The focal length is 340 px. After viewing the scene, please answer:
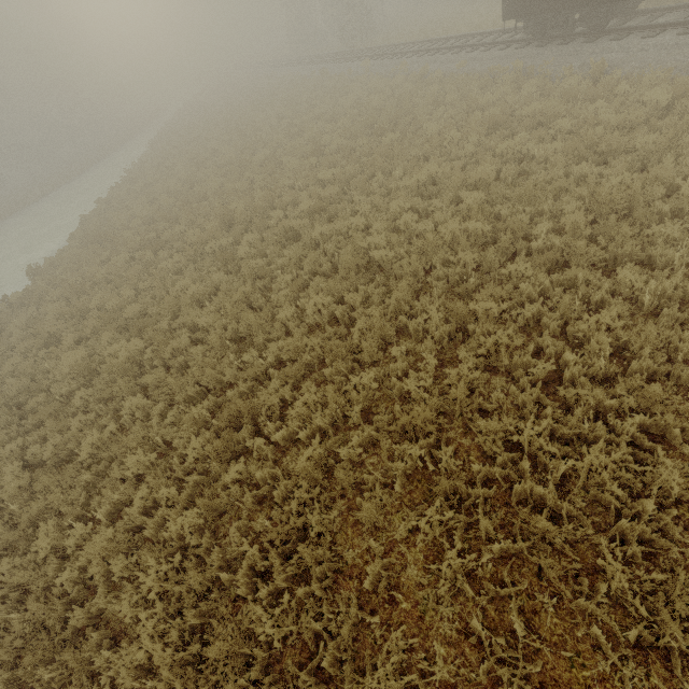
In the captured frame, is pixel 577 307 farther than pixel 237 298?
No

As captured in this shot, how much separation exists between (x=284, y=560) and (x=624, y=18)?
19914 millimetres

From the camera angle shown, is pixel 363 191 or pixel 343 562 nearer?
pixel 343 562

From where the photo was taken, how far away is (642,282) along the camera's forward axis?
5.36 meters

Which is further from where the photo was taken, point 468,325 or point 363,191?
point 363,191

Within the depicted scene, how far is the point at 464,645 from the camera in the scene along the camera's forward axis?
3680mm

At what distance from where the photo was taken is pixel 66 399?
9.08m

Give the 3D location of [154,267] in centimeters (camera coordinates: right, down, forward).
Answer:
(-705, -286, 1278)

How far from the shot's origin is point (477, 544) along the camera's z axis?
4.23m

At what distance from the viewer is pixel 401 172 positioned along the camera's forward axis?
36.6 ft

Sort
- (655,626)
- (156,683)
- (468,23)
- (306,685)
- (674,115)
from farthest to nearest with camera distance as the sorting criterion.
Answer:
(468,23) > (674,115) > (156,683) > (306,685) > (655,626)

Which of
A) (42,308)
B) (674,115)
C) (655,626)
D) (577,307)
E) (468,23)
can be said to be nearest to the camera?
(655,626)

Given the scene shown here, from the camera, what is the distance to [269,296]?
9242 mm

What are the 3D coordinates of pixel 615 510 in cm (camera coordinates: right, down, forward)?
(315, 194, 401)

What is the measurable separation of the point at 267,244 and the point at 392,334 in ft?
20.3

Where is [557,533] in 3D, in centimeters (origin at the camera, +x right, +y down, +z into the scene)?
(238, 211, 385)

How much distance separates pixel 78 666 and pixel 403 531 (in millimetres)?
4599

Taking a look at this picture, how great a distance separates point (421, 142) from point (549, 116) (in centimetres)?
394

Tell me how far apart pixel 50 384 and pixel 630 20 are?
22.5 m

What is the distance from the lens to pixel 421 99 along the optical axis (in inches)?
611

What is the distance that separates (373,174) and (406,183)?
2.49m
